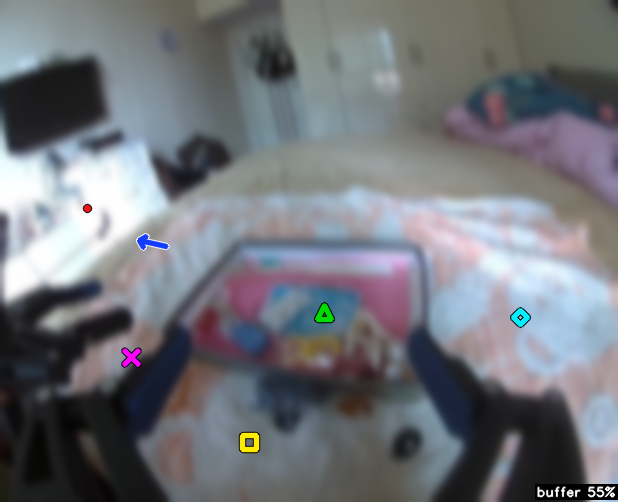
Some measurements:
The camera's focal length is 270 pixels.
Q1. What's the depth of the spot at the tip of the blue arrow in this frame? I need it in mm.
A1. 671 millimeters

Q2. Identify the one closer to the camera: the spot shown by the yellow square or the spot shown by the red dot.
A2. the spot shown by the yellow square

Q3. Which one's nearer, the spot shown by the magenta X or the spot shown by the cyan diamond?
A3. the spot shown by the cyan diamond

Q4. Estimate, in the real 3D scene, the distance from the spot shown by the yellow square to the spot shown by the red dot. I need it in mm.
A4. 1495 millimeters

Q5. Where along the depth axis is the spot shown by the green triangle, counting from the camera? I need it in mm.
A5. 332 millimeters

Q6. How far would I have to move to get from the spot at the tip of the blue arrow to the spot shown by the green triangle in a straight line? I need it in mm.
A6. 626 millimeters

